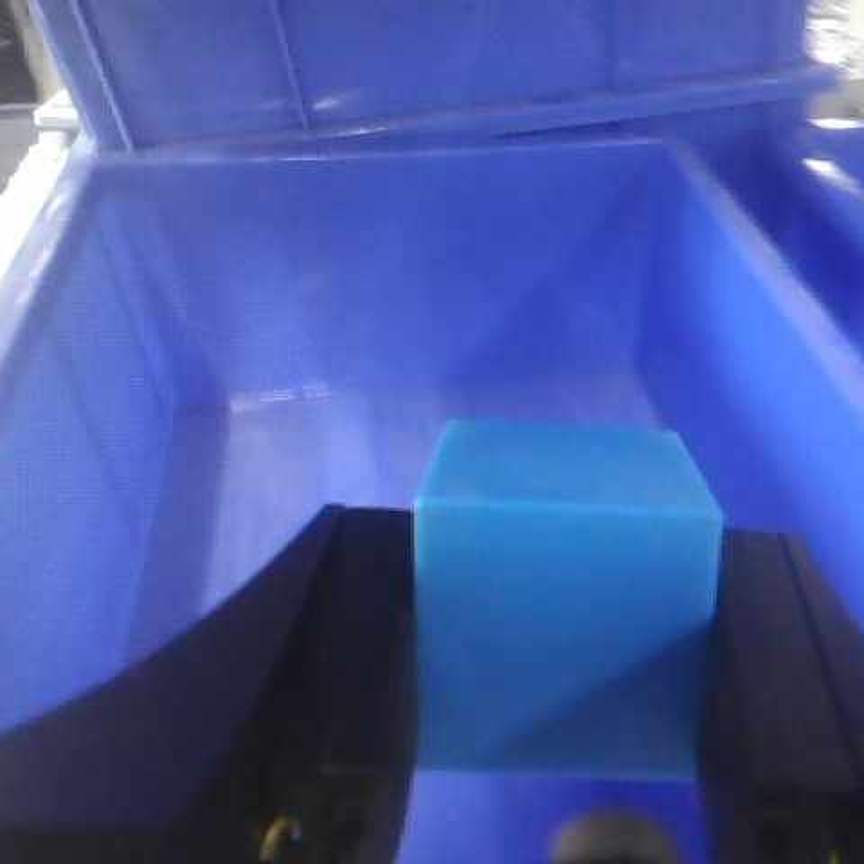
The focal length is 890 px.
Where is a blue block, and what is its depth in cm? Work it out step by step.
Location: (566, 612)
Opposite edges: (557, 774), (573, 425)
Apparent span = √((573 − 557)² + (774 − 425)²) = 349 px
Actual span ≈ 4.2 cm
Depth = focal length × actual span ÷ apparent span = 890 × 4.2 ÷ 349 = 10.7 cm
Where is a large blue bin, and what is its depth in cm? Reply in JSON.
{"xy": [258, 360], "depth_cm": 56.0}
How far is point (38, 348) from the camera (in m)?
0.383
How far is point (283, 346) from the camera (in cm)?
55.8
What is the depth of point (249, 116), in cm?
51.6
